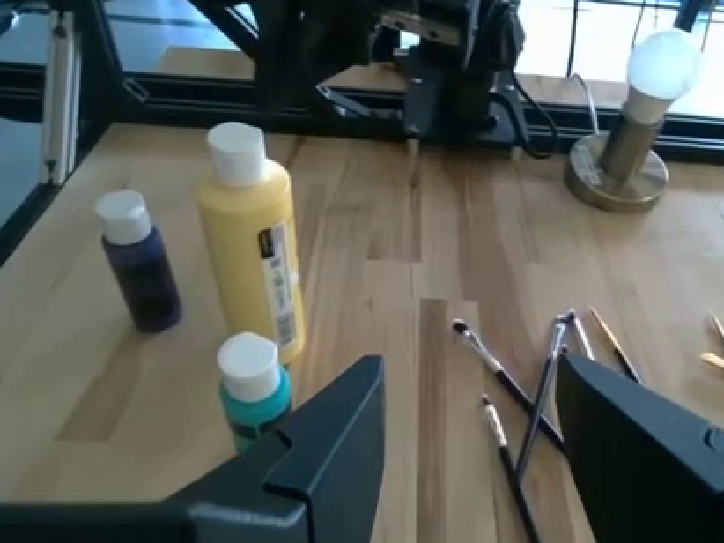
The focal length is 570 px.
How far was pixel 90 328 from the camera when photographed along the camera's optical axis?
416 millimetres

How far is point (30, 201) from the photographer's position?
51.7 centimetres

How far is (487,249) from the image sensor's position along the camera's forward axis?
0.48m

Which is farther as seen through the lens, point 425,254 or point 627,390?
point 425,254

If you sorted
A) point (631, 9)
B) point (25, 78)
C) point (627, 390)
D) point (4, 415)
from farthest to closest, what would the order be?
point (631, 9) > point (25, 78) > point (4, 415) > point (627, 390)

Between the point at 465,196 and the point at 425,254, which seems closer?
the point at 425,254

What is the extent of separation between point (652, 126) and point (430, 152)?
21.2cm

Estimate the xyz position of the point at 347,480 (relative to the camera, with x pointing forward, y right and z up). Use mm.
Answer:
(73, -2, -26)

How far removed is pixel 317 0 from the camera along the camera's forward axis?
308 millimetres

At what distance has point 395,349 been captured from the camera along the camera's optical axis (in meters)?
0.40

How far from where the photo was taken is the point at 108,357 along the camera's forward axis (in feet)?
1.31

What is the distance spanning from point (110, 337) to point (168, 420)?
84 mm

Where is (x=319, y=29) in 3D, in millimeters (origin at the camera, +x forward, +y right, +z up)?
(310, -22, 129)

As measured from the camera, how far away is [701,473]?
0.06m

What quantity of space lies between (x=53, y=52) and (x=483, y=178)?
1.329 ft

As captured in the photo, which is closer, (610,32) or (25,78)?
(25,78)

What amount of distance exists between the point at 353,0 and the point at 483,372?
0.24 metres

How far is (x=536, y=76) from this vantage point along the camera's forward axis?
693mm

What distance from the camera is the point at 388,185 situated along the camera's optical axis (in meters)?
0.54

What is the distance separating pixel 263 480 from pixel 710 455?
0.167ft

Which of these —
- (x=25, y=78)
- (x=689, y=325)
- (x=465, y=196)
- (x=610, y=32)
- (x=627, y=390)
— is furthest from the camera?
(x=610, y=32)

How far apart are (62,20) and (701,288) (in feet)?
1.98

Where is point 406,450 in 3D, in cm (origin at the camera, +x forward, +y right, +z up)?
(34.5, 2.7, -10.9)
